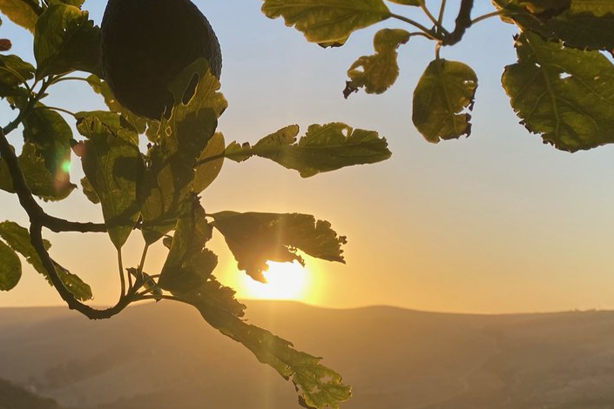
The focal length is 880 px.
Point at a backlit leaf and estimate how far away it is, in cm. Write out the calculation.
Position in the image: (314, 149)
Edge pixels: (225, 153), (385, 147)
Size in the image = sqrt((385 - 225)^2 + (153 - 147)^2) = 160 px
Actual size ≈ 10.3 cm
Depth = focal length * actual size / size in the image = 880 * 10.3 / 160 = 56.6 cm
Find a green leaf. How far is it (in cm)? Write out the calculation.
Position in the image: (179, 155)
Edge pixels: (144, 238), (211, 76)
Size in the image = sqrt((211 - 144)^2 + (238 - 76)^2) = 175 px
Actual size ≈ 11.1 cm
Depth = focal length * actual size / size in the image = 880 * 11.1 / 175 = 55.8 cm
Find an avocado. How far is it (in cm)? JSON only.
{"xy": [153, 46], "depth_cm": 63.8}
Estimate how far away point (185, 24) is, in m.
0.65
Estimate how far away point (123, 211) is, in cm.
60.5
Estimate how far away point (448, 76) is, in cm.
59.2
